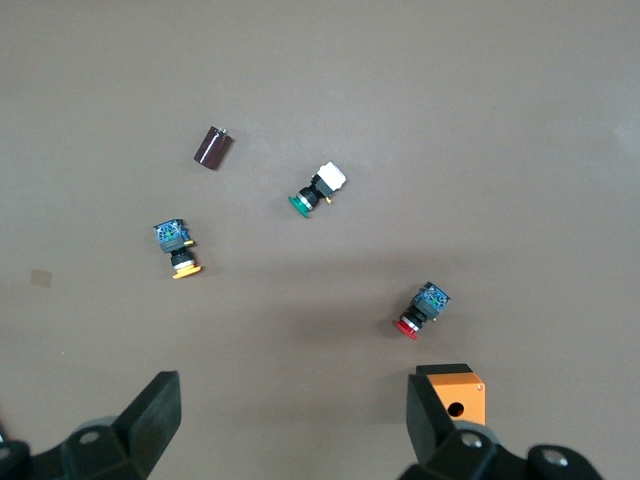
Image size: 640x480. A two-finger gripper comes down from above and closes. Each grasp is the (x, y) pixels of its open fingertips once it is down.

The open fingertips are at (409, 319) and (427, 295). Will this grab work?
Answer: No

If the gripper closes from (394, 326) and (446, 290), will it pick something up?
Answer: Yes

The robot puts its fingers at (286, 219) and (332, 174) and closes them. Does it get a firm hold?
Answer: No

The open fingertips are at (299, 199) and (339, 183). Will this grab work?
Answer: No

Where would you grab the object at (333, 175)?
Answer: [[304, 175], [334, 207]]

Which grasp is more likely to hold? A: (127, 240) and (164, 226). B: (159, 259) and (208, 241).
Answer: B

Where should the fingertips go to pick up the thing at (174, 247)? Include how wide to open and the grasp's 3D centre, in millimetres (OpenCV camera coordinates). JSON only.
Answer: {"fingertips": [[168, 217], [190, 276]], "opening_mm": 89, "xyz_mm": [-202, 8, 546]}

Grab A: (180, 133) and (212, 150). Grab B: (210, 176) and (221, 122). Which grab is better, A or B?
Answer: B

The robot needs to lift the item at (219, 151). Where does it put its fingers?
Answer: [[199, 139], [230, 159]]

